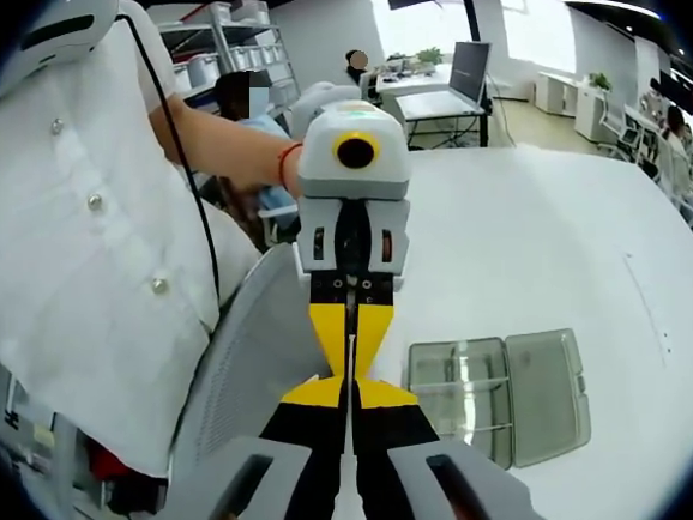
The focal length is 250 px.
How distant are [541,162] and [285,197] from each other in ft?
3.166

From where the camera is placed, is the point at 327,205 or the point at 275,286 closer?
the point at 327,205

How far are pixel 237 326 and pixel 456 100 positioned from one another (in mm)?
952

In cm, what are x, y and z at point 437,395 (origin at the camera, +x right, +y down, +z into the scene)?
(11.0, 16.5, 26.3)

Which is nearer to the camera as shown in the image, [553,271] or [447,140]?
[553,271]

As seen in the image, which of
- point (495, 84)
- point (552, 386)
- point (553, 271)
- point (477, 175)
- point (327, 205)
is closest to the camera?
point (327, 205)

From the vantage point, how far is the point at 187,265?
19.2cm

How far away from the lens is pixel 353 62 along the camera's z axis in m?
2.588

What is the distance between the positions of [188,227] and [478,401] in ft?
1.215

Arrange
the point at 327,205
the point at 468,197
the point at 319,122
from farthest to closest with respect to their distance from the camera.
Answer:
the point at 468,197
the point at 327,205
the point at 319,122

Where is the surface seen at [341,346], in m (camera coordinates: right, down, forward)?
(-0.003, 0.047, 0.132)

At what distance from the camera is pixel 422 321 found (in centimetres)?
34.0

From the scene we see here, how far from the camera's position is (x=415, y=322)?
342 mm

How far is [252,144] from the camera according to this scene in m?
0.251

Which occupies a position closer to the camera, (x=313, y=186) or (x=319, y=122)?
(x=319, y=122)

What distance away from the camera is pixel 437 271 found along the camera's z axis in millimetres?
393

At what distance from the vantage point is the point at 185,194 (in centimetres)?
21.3

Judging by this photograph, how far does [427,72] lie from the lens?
7.030 ft

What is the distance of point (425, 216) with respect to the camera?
0.491 metres

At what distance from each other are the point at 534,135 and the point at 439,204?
119.93 inches

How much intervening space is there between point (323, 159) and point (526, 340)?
30.2 centimetres

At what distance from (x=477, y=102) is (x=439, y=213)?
47.0 centimetres

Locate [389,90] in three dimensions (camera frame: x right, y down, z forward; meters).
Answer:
(0.339, -1.379, 1.705)
